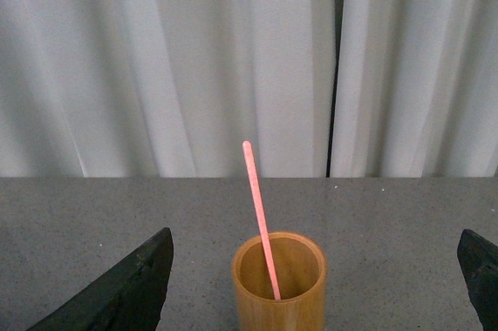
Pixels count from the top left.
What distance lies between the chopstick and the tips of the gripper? 21.8 cm.
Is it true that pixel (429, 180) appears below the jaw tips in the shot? No.
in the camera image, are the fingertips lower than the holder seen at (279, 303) No.
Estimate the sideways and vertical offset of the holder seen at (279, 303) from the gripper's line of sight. Left: 0.8 cm and down: 15.1 cm.
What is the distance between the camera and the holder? 25.7 cm.
